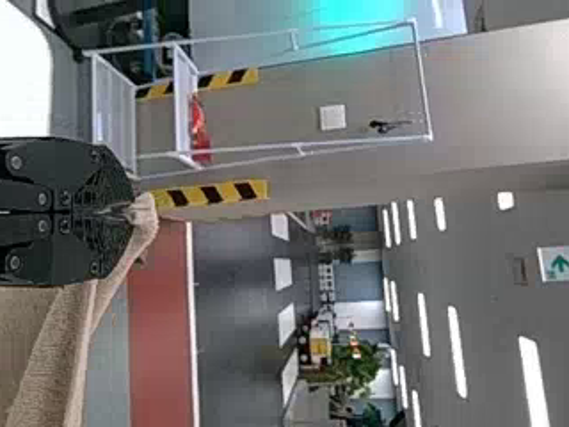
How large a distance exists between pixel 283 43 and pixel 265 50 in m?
0.103

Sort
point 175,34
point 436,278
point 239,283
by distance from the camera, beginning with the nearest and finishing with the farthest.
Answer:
point 175,34, point 239,283, point 436,278

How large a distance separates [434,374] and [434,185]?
257.19 inches

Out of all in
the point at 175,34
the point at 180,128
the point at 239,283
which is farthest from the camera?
the point at 239,283

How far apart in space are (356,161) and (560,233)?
1.904 meters

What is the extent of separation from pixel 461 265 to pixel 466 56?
3960 millimetres

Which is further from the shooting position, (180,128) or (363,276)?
(363,276)

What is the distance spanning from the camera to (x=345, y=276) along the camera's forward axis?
14.493 m

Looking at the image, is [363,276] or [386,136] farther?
[363,276]

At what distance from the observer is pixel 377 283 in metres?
14.311

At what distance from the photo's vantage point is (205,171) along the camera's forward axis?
2.010 m

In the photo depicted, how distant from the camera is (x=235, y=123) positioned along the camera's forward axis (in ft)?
6.713

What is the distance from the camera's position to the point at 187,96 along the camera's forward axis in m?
1.852

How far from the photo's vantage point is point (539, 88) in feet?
5.995

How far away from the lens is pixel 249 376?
4351 millimetres

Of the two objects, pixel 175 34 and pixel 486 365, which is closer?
pixel 175 34

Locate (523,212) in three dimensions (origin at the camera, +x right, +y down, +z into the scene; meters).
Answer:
(2.039, -0.009, 3.395)

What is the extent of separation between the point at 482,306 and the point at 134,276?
4061 millimetres

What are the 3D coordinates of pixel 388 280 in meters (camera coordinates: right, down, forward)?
(3.457, 2.230, 13.112)

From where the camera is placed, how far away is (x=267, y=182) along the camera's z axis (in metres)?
1.985

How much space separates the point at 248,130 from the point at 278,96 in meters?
0.238

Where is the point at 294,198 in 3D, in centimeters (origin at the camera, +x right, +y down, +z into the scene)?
(5.2, -8.6, 218.4)

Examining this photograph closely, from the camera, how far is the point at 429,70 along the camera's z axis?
192.2cm
